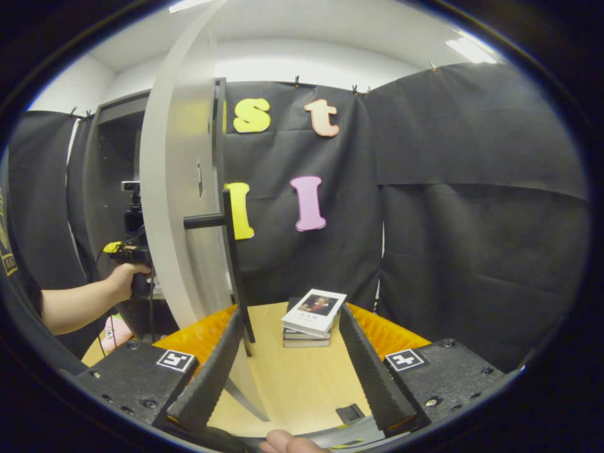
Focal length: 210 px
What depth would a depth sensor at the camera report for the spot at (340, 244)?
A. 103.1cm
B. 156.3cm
A. 103.1cm
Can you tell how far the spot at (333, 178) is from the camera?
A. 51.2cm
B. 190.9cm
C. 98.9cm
C. 98.9cm
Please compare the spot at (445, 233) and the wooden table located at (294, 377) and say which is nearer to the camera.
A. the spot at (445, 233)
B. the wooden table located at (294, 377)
B. the wooden table located at (294, 377)
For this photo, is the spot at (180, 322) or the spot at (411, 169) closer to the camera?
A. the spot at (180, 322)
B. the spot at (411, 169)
A. the spot at (180, 322)
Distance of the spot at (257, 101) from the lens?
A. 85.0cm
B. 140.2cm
A. 85.0cm
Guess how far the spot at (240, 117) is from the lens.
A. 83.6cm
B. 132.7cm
A. 83.6cm
